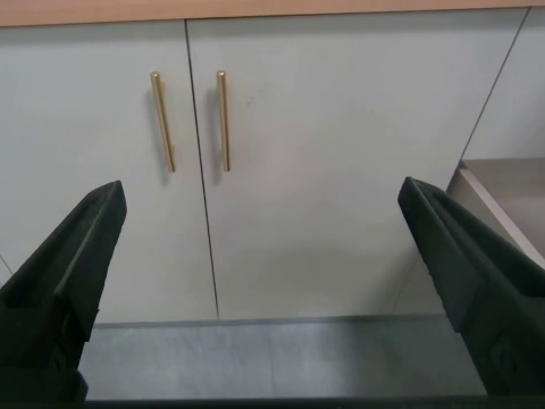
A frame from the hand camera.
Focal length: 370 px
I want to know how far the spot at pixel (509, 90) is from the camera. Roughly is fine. 0.54 meters.
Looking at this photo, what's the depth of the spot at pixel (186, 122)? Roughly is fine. 0.51 meters.
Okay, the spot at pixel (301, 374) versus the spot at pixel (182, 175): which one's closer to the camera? The spot at pixel (182, 175).
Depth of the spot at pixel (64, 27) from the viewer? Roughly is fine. 0.40 meters.
